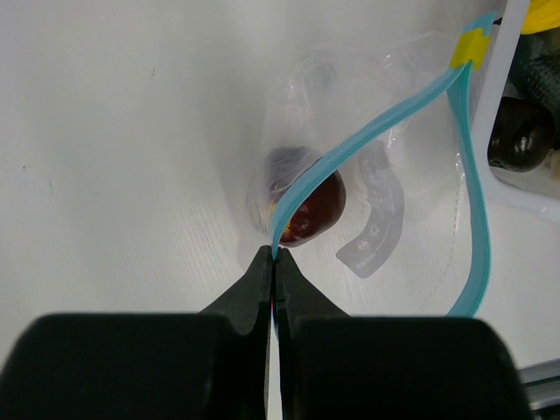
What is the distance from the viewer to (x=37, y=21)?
0.316m

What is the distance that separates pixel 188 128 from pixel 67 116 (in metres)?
0.119

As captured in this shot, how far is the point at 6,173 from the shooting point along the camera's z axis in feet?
1.108

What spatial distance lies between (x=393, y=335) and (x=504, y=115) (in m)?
0.305

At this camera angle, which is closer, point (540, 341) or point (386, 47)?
point (386, 47)

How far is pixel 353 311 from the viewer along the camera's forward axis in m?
0.356

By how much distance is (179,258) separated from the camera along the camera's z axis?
34.9 centimetres

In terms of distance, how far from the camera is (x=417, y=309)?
355mm

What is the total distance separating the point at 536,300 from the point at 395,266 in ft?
0.505

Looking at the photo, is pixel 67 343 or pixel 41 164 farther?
pixel 41 164

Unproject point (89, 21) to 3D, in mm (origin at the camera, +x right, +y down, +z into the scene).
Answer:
(-179, -179, 315)

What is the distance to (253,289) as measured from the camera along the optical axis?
9.6 cm

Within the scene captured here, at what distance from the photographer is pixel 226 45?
318mm

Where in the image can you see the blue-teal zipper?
(394, 115)

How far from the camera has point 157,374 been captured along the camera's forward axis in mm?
30

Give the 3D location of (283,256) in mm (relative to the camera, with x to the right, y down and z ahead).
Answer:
(1, 17, 130)

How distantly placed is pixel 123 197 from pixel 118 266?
0.073 meters

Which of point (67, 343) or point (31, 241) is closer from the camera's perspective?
point (67, 343)
